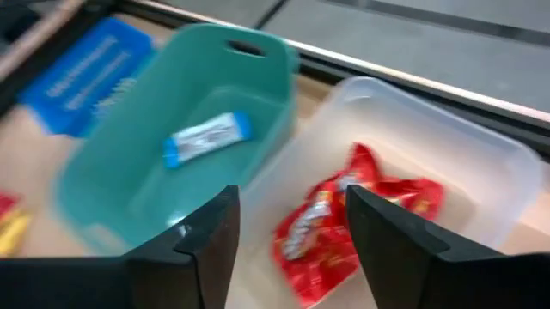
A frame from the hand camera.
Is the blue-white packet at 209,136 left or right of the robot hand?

Left.

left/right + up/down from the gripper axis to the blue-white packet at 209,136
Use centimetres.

Left 7.4 cm, down 2.8 cm.

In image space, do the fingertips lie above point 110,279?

Yes.

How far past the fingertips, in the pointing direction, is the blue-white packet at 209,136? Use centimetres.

17.2 cm.

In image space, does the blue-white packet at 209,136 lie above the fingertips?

Yes.

